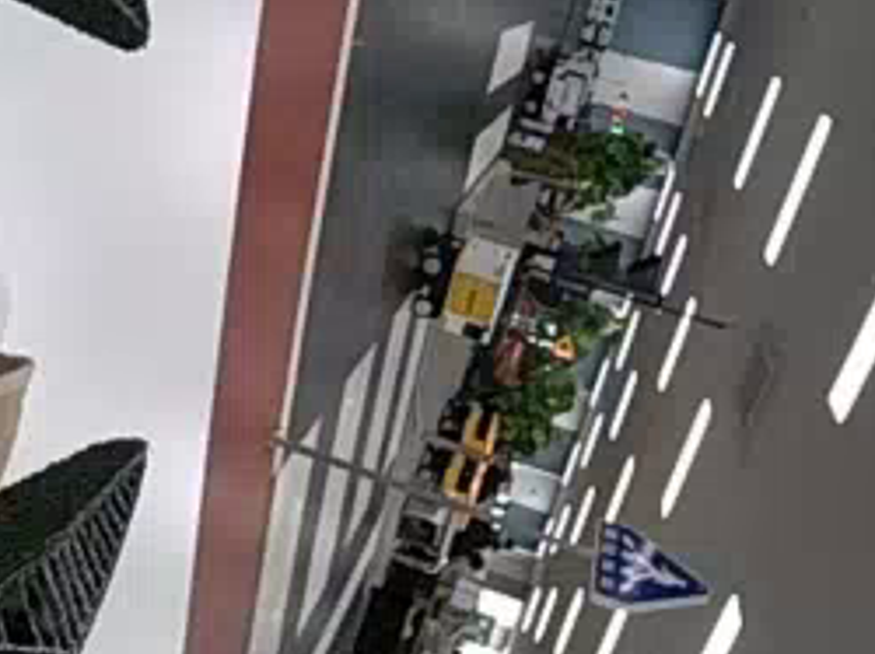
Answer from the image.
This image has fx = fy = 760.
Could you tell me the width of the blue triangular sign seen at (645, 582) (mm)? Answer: 363 mm
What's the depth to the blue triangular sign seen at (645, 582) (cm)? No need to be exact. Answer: 281 cm
